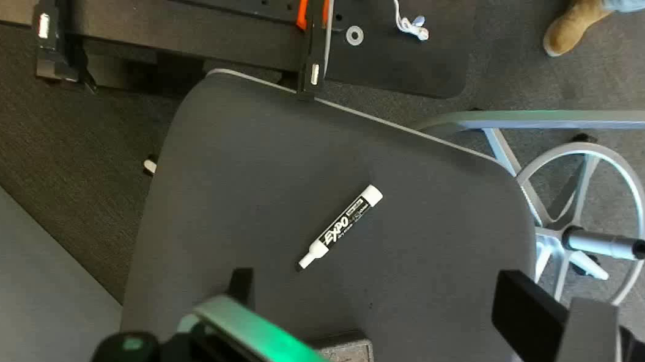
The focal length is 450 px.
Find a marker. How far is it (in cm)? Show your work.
Location: (341, 228)
Opposite edges: (299, 268), (377, 189)
Size in pixels = sqrt((377 - 299)**2 + (268 - 189)**2) = 111 px
Real size ~ 11.9 cm
Depth = focal length * real size / size in pixels = 450 * 11.9 / 111 = 48.2 cm
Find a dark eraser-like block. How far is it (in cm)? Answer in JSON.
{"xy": [354, 359], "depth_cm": 49.0}
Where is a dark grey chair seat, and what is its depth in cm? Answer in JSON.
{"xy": [437, 232], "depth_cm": 51.2}
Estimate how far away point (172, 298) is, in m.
0.455
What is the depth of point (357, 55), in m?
0.464
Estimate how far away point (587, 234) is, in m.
1.124
